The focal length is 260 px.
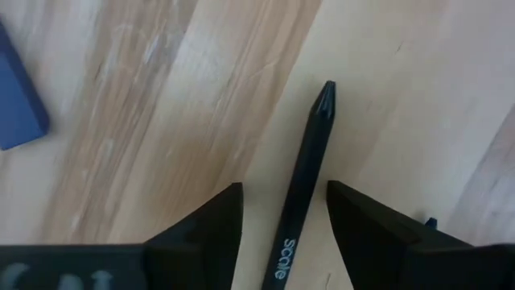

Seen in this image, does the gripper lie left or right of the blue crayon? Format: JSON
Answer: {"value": "right"}
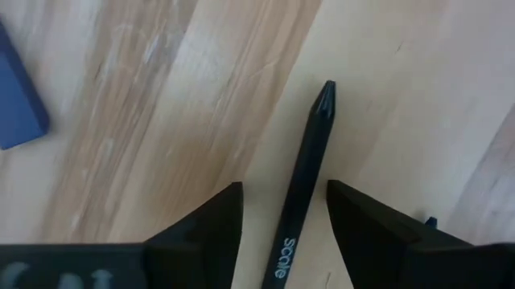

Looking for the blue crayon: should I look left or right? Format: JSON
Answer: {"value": "left"}
